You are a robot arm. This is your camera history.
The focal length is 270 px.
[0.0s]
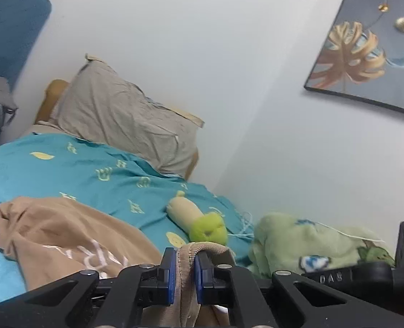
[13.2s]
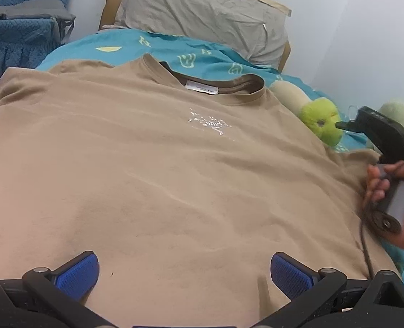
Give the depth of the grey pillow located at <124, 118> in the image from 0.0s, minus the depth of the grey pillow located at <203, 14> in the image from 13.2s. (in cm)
18.7
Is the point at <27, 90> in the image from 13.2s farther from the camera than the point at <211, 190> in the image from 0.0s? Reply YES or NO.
NO.
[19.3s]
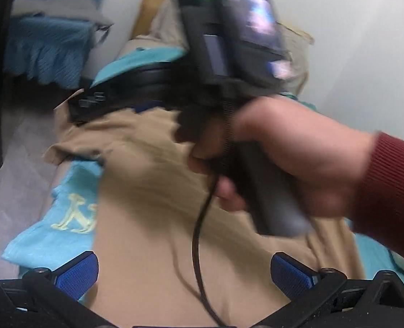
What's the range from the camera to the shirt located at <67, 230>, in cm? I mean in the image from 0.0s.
29.7
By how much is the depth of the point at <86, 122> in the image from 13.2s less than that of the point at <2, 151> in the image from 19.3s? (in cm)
41.3
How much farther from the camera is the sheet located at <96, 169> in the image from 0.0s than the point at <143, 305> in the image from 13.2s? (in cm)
59.2
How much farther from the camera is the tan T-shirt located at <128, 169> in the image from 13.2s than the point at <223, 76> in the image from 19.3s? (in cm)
8.8
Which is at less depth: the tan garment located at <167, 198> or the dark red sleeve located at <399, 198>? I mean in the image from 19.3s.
dark red sleeve
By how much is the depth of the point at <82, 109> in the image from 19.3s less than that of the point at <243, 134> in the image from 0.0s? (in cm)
143.7
